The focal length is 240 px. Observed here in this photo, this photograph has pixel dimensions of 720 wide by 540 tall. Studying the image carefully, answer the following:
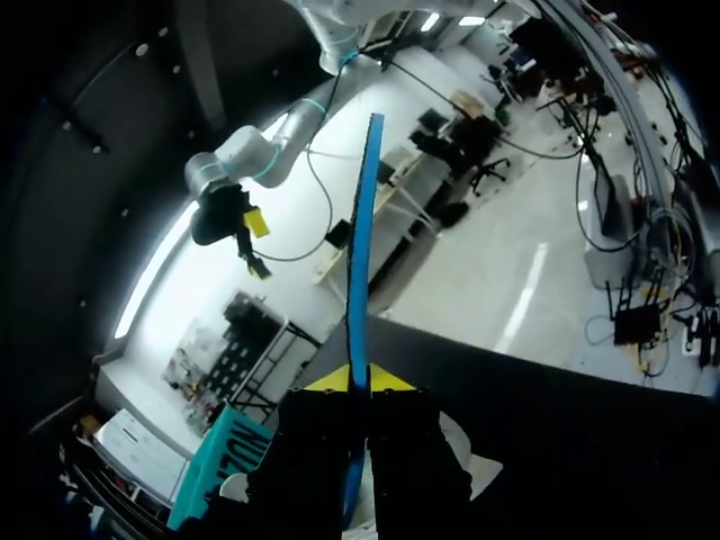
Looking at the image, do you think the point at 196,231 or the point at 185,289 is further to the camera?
the point at 185,289

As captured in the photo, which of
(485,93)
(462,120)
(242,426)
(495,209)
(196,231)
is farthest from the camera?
(485,93)

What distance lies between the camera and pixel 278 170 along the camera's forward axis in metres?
0.51

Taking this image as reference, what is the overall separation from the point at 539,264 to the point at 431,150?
195.1 cm

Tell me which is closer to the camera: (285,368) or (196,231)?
(196,231)

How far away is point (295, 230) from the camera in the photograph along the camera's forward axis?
2.90 m

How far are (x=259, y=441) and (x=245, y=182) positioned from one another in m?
3.15

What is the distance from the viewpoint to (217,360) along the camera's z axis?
7.358 feet

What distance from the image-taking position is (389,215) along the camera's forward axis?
3294mm

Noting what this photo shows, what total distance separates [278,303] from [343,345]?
2.43 metres

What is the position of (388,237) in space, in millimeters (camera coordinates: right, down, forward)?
(392, -539, 3292)

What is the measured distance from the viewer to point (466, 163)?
248.9 cm

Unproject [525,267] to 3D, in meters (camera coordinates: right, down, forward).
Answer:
(1.013, -0.056, 1.204)

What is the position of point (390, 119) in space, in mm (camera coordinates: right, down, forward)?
(509, -2636, 3357)

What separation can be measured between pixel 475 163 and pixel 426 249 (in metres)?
1.31

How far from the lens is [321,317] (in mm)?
2942

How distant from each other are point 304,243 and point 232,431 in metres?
2.70

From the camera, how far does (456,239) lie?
7.426ft

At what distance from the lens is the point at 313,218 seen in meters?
2.96

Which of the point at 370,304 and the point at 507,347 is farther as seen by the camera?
the point at 370,304

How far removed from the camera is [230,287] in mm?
2657

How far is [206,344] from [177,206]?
5.922 ft

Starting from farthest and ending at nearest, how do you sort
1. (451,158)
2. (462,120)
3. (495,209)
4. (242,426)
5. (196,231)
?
(462,120) > (451,158) > (495,209) > (242,426) > (196,231)
